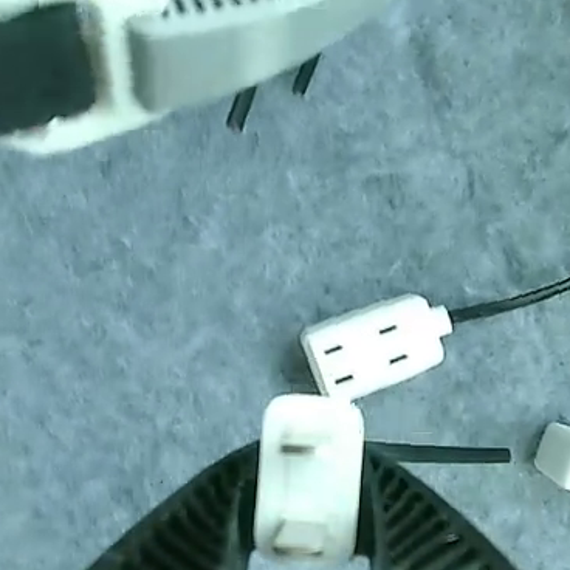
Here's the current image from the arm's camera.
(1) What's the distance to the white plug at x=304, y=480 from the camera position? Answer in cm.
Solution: 11.8 centimeters.
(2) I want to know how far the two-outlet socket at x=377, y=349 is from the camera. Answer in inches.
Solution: 10.0 inches.
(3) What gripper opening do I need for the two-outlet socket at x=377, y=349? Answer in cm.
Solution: 3.0 centimeters.
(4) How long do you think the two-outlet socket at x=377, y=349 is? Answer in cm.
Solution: 5.9 centimeters.
